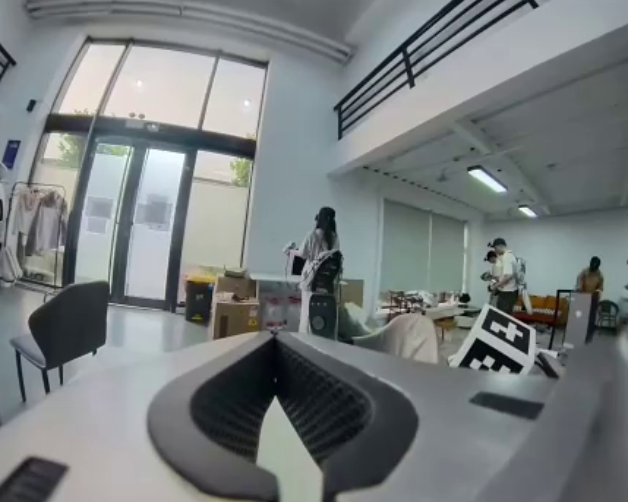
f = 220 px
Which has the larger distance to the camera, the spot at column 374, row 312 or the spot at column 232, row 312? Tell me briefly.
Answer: The spot at column 374, row 312, I'd say.
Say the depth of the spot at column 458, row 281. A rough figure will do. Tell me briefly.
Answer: 5.6 m.
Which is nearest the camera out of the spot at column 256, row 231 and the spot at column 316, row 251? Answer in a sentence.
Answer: The spot at column 316, row 251 is closest.
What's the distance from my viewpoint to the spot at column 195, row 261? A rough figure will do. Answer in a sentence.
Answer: I'd say 2.9 m.
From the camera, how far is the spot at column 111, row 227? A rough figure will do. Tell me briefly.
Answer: Somewhere near 2.3 m.
